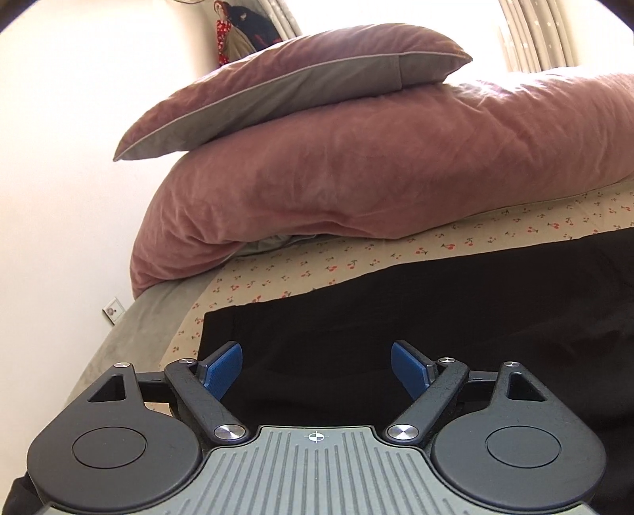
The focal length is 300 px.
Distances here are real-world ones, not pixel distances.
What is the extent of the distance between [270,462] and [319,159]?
1.141 ft

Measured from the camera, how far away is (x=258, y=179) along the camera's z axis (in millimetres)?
377

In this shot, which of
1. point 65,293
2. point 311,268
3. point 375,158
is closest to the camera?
point 375,158

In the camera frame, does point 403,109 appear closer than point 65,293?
Yes

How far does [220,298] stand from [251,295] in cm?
5.7

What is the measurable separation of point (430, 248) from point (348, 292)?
0.122m

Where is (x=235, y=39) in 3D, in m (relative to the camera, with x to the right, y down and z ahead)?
(-0.586, -1.666, 1.554)

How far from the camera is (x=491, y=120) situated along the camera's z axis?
27.6 centimetres

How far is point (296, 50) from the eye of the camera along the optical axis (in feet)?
1.114

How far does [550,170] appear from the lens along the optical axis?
0.268 meters

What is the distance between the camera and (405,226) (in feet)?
1.179

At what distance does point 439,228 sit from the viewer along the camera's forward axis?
1.208 feet

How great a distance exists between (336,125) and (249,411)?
34.2 centimetres

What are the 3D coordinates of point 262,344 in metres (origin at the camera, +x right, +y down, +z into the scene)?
(-0.057, 0.074, 0.299)

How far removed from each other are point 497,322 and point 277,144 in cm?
33.9

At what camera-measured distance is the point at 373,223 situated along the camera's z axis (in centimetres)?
37.4

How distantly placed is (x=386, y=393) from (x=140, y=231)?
57.7 centimetres

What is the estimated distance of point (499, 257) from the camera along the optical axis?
27.0 cm

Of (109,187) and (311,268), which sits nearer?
(311,268)

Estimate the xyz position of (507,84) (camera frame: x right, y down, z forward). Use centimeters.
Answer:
(27.0, -26.8, 28.9)

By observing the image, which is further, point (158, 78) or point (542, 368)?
point (158, 78)

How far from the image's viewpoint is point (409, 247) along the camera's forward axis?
0.361 meters

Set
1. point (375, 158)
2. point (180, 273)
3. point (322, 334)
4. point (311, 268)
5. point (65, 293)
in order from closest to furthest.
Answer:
1. point (322, 334)
2. point (375, 158)
3. point (311, 268)
4. point (180, 273)
5. point (65, 293)
